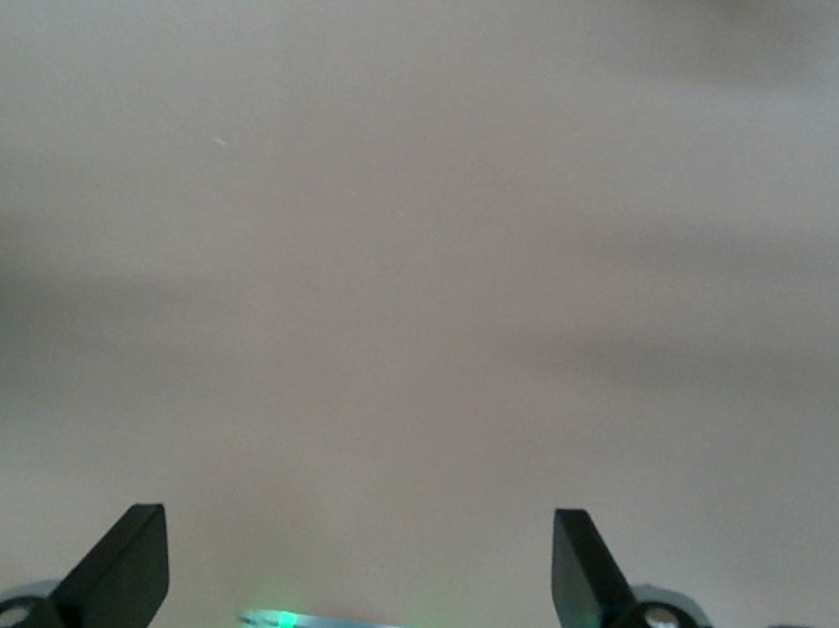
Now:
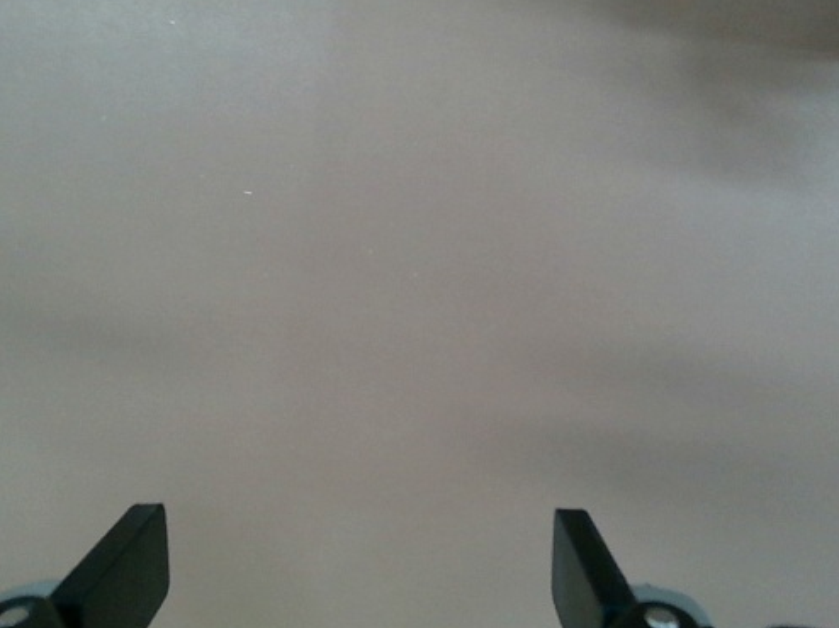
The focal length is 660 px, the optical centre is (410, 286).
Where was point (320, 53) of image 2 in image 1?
out of view
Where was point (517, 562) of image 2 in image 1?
[527, 490]
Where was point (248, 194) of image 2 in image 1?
[219, 142]
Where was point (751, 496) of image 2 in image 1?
[762, 413]
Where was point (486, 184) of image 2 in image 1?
[468, 111]
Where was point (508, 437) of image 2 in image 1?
[510, 370]
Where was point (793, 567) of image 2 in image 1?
[807, 479]
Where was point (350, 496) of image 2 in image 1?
[357, 438]
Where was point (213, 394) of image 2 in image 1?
[209, 349]
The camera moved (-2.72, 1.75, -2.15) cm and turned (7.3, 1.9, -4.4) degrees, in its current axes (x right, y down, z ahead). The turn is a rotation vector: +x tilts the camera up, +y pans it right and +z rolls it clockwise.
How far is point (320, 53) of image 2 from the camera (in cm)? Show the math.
Match in image 1: out of view, so can't triangulate
Depth ~ 51.6 cm
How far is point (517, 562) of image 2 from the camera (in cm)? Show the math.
Match in image 1: (527, 490)
Lens distortion: small
With the camera's turn undone = (527, 490) rotated by (-7.3, -1.9, 4.4) degrees = (490, 593)
Parallax in y = 593 - 562 = 31 px
Pixels from centre = 593 - 286 = 307 px
Depth = (focal length * move down - pixels from centre * move ahead) / parallax = (660 * 1.75 - 307 * (-2.15)) / 31 = (1155 - (-660.05)) / 31 = 1815.05 / 31 = 58.5 cm
